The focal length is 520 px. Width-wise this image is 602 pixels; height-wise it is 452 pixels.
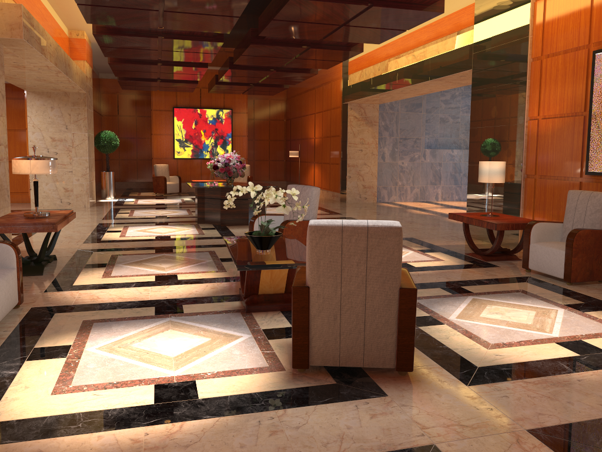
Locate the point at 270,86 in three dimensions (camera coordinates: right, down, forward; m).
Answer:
(-0.89, -3.48, 15.28)

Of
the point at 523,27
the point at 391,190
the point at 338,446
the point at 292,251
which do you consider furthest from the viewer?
the point at 391,190

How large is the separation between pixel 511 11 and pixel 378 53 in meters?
4.86

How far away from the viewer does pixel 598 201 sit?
5.62 m

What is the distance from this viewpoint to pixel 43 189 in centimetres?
1236

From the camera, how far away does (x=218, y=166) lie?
9.97m

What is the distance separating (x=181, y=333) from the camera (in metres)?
3.89

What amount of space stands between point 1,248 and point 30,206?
8898 millimetres

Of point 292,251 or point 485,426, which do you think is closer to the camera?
point 485,426

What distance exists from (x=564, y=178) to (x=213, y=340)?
5137mm

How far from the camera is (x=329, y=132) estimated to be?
51.2 feet

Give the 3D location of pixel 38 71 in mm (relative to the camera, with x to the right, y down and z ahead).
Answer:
(-4592, -2335, 9114)

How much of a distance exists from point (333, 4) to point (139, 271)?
4132 millimetres

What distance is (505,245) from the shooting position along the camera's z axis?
772 centimetres

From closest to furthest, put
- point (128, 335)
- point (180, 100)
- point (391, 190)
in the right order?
point (128, 335) < point (391, 190) < point (180, 100)

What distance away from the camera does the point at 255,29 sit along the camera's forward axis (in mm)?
9313

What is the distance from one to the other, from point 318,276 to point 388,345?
0.61m

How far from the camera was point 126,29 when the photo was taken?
8.69 metres

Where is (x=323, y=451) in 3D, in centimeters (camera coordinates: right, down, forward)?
(10, 112, 237)

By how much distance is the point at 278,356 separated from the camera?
3.47 meters

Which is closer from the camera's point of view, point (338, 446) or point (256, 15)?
point (338, 446)

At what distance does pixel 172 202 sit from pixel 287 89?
8.40 metres
